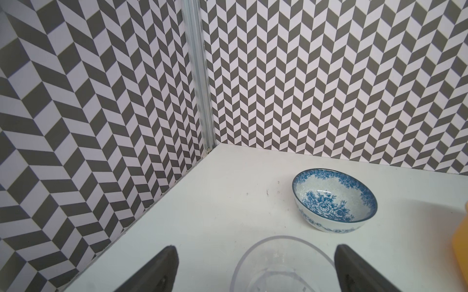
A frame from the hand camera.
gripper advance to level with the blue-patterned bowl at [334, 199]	16 cm
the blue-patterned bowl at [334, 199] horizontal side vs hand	right
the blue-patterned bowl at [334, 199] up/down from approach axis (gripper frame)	down: 12 cm
